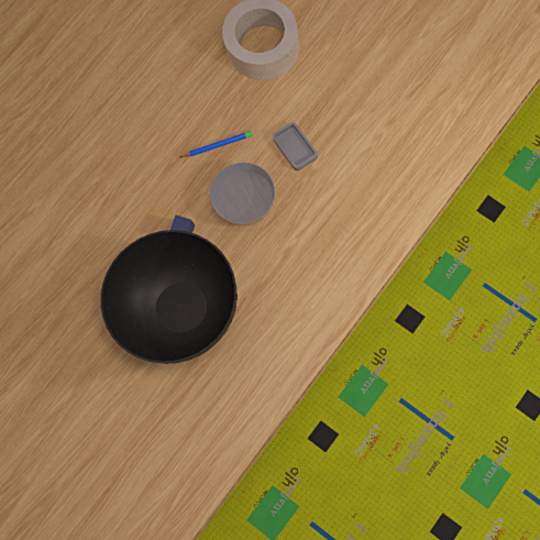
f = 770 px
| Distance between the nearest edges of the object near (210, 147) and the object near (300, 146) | 3.1 cm |
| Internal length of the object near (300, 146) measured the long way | 6.0 cm |
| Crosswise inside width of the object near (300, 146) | 3.4 cm |
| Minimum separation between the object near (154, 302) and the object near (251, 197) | 5.8 cm |
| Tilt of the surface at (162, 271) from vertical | 50° |
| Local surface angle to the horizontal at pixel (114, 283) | 74° |
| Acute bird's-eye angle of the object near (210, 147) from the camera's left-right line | 18° |
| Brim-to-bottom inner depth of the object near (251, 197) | 2.2 cm |
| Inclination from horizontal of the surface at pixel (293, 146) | 1° |
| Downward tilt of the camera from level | 73° |
